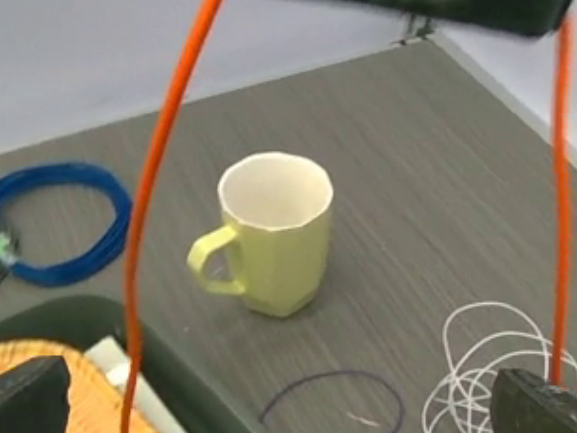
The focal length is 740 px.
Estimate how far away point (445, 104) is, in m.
0.794
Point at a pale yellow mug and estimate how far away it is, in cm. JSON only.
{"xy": [275, 231], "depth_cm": 51.0}
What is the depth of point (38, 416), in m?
0.135
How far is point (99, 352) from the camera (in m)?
0.530
